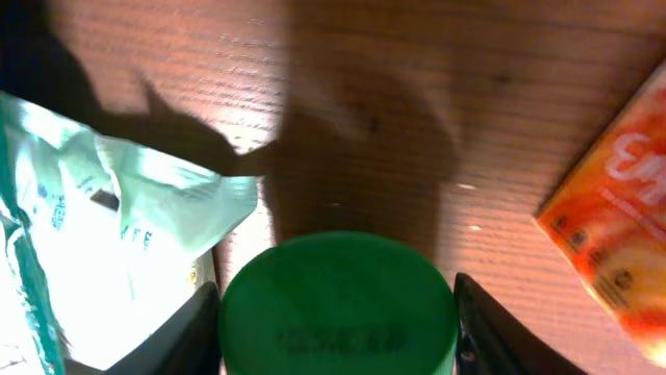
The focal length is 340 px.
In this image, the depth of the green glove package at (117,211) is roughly nine centimetres.
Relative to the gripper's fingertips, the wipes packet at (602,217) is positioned eight centimetres right, two centimetres up and one centimetre forward.
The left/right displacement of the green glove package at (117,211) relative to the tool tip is six centimetres left.
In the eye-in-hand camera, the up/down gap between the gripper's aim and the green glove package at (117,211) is three centimetres up.
